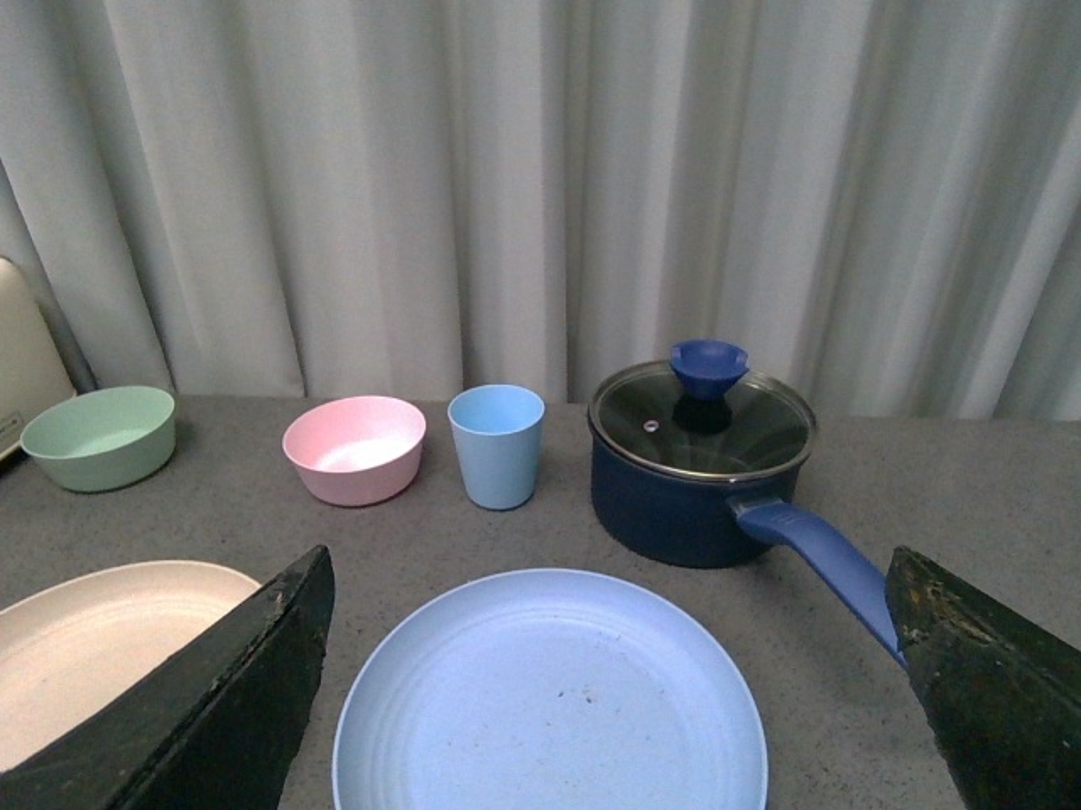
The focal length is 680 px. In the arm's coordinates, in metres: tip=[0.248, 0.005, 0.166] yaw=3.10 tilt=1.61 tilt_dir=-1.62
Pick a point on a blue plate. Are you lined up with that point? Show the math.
Blue plate: at (549, 701)
Going straight down, the gripper lands: below the picture
Offset right in the picture ≈ -0.011 m
Offset up in the picture ≈ 0.193 m
Picture right, in the arm's axes = (cos(yaw), sin(yaw)) = (cos(3.10), sin(3.10)) = (-0.999, 0.042)
Picture up, in the arm's axes = (-sin(yaw), cos(yaw)) = (-0.042, -0.999)
Move = offset right × picture right + offset up × picture up = -0.011 × (-0.999, 0.042) + 0.193 × (-0.042, -0.999) = (0.003, -0.193) m
Target = tip + move = (0.248, 0.005) + (0.003, -0.193) = (0.251, -0.188) m
Length of the move = √(0.003² + (-0.193)²) = 0.193 m
Lined up (within 0.02 m)? 0.193 ≥ 0.02, so no
